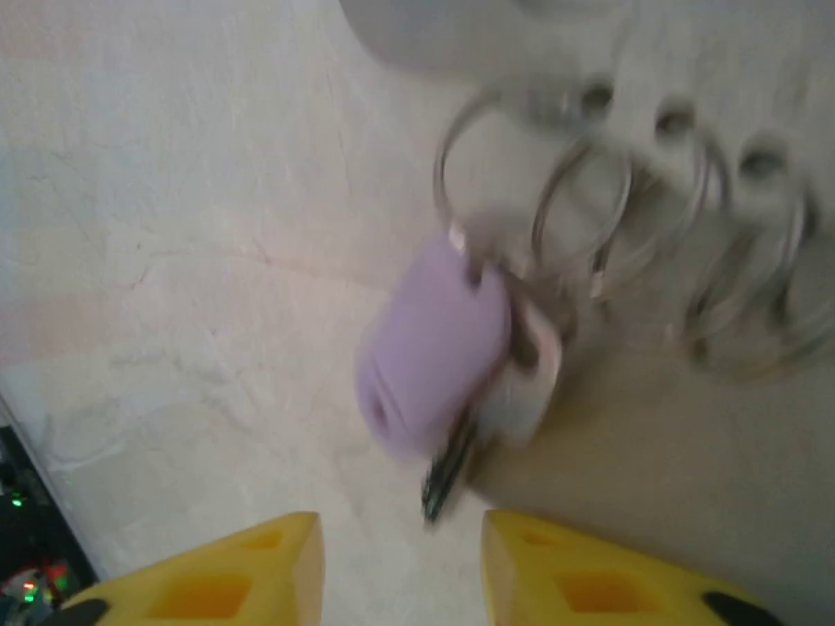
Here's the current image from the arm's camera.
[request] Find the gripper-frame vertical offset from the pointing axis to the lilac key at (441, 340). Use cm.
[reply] up by 3.4 centimeters
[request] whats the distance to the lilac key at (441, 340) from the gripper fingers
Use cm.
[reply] 3.6 centimeters
